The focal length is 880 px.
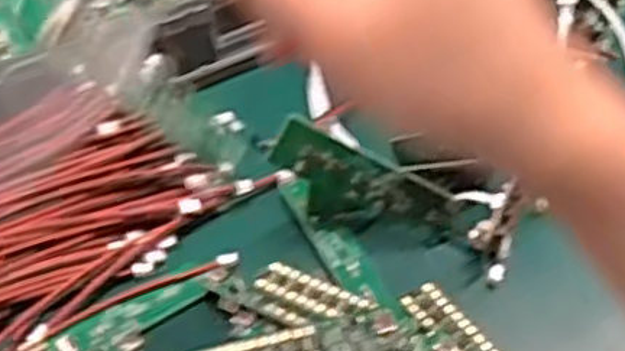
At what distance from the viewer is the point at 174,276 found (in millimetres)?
359

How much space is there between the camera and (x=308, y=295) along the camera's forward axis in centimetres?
34.8

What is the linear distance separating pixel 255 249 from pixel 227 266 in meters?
0.016

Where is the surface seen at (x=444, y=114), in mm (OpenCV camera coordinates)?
(31, -14, 209)

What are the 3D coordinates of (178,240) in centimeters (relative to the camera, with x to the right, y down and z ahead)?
(-5.6, 2.8, 37.1)

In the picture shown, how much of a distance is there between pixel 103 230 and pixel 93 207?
11 millimetres

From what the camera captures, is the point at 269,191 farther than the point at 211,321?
Yes

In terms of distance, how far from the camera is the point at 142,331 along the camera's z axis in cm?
33.5

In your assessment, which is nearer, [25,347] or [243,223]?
[25,347]

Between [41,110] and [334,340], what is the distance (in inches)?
6.35

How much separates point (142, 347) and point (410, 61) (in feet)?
0.589

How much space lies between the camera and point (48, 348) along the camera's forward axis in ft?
1.080

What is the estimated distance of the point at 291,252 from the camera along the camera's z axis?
370mm

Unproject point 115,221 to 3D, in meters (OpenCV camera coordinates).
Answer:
(-0.082, 0.019, 0.367)

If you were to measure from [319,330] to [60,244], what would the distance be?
0.366 ft

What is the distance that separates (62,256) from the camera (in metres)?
0.353

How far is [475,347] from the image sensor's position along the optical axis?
1.100 feet

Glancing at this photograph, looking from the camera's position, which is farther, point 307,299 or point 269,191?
point 269,191

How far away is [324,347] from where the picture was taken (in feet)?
1.057

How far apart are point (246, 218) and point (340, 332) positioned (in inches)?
3.21

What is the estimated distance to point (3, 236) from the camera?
34.9 cm
